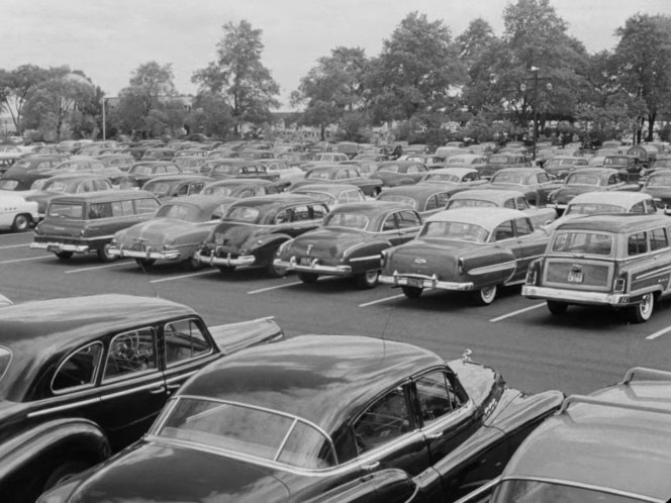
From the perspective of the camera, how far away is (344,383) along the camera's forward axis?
5.59m

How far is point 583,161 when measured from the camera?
3775 centimetres

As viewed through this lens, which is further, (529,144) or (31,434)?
(529,144)

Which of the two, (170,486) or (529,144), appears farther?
(529,144)

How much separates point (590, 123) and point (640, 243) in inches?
2269

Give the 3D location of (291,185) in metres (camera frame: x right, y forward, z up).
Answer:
(-1.42, 29.48, 2.14)

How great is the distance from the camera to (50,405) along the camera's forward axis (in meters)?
6.57

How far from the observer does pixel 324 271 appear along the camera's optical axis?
16234 mm

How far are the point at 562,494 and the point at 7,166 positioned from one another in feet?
127

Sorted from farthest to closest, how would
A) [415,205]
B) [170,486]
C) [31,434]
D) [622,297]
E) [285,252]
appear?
1. [415,205]
2. [285,252]
3. [622,297]
4. [31,434]
5. [170,486]

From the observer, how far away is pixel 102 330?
7.11m

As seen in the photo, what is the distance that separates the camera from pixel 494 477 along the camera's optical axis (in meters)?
6.34

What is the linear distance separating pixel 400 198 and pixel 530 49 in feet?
157

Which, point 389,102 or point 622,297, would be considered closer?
point 622,297

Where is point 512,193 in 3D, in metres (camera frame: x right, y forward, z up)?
(3.92, 20.20, 1.29)

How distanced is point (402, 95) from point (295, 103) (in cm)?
1316

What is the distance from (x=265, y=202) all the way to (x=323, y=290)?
2802 millimetres

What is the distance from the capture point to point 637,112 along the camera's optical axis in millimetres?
68562

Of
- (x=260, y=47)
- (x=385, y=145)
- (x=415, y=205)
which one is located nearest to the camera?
(x=415, y=205)

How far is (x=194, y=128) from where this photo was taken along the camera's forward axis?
74875mm

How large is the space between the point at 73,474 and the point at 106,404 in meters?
0.76

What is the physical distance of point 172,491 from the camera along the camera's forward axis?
4.71 m

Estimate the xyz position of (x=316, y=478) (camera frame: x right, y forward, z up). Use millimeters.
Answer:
(-103, 5016, -1246)
